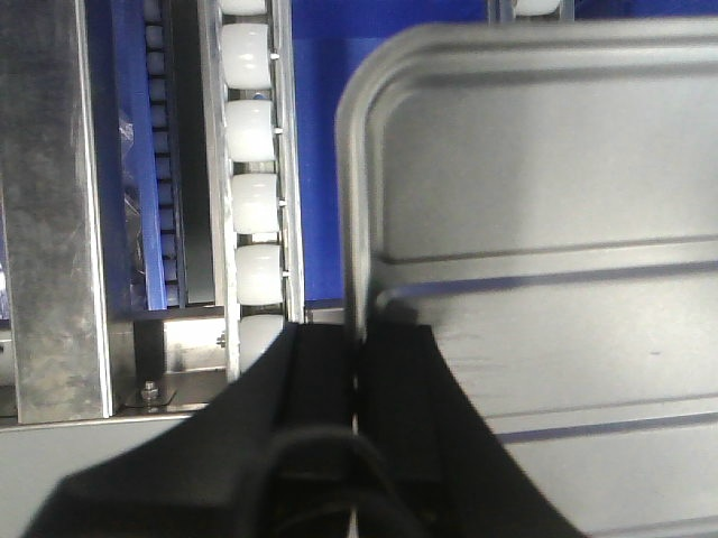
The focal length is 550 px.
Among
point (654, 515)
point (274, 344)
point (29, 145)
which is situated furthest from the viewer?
point (29, 145)

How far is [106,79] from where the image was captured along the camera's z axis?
24.6 centimetres

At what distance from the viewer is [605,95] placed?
11.6 cm

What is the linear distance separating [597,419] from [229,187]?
7.04 inches

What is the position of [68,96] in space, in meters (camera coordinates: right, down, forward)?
(-0.114, -0.061, 0.233)

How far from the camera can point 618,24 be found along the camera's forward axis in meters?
0.109

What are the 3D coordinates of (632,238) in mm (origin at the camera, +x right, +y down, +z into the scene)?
(64, -1, 124)

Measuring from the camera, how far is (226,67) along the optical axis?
25.5 cm

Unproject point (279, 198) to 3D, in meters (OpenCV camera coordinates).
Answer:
(-0.030, -0.020, 0.257)

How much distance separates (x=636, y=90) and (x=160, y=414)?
22.4cm

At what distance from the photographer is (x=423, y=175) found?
0.376 ft

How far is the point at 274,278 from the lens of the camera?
0.256m

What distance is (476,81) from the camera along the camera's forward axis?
0.362 ft

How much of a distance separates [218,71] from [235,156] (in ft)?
0.129

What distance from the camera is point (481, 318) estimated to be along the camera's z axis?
126 mm

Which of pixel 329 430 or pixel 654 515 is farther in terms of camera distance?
pixel 654 515

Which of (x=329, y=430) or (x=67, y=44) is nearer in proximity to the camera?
(x=329, y=430)

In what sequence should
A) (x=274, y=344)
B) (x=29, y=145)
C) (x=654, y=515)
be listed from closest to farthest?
(x=274, y=344), (x=654, y=515), (x=29, y=145)

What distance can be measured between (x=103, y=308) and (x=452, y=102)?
0.611 feet

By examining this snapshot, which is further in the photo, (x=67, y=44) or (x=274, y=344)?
(x=67, y=44)

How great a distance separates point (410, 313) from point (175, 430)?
0.062 m

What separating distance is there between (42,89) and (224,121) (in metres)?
0.074

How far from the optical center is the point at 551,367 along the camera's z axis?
0.132m
